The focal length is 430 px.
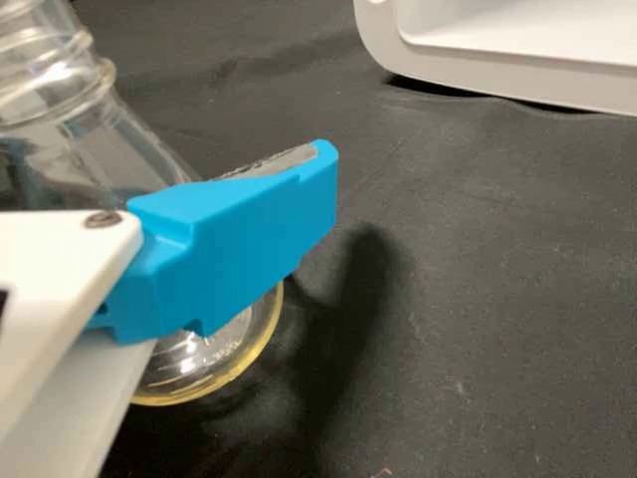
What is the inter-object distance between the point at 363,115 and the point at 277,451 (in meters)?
0.210

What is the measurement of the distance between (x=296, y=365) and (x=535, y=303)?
3.72 inches

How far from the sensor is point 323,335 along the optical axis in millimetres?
174

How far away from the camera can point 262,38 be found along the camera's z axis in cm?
40.6

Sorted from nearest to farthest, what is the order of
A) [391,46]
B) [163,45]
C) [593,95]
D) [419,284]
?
[419,284] < [593,95] < [391,46] < [163,45]

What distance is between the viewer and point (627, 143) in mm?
215

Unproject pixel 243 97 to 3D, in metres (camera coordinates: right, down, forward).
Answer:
(-0.054, -0.110, 0.333)

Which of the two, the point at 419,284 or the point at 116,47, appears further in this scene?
the point at 116,47

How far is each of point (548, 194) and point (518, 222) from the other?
0.076 feet

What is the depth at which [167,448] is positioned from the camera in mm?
154

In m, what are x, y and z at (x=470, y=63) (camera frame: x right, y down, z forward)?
(0.092, -0.105, 0.259)

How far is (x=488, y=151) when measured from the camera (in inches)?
9.17

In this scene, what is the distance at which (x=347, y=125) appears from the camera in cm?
27.8

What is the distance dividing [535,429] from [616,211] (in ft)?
0.352

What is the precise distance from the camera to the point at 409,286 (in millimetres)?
183

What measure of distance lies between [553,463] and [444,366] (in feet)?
0.136

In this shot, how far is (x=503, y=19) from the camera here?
0.272 meters

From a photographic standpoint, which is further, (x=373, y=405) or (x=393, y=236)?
(x=393, y=236)

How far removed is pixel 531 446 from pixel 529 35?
0.731 feet

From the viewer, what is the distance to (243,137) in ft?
0.958

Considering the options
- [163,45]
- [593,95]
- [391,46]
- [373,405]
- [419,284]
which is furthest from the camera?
[163,45]

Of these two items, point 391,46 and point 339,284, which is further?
point 391,46

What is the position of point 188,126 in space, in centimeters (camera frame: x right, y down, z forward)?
(-9.1, -8.2, 31.6)
